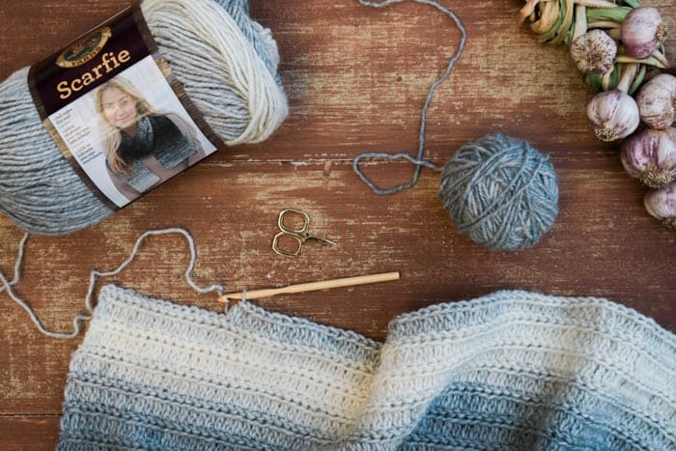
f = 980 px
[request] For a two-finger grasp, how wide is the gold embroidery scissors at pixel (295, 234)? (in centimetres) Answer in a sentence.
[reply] The span of the gold embroidery scissors at pixel (295, 234) from edge to edge is 4 centimetres.
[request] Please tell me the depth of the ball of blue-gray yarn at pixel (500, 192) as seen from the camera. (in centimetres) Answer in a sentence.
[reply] In camera coordinates, the ball of blue-gray yarn at pixel (500, 192) has a depth of 74 centimetres.
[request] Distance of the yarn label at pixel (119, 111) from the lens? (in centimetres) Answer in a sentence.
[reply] The estimated depth of the yarn label at pixel (119, 111) from the camera is 74 centimetres.
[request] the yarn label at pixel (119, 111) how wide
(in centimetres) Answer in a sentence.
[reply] The width of the yarn label at pixel (119, 111) is 10 centimetres.
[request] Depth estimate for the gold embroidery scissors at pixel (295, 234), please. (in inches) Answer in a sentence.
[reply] Measured from the camera, the gold embroidery scissors at pixel (295, 234) is 32 inches away.
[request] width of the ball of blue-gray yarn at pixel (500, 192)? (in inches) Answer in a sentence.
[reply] The ball of blue-gray yarn at pixel (500, 192) is roughly 4 inches across.
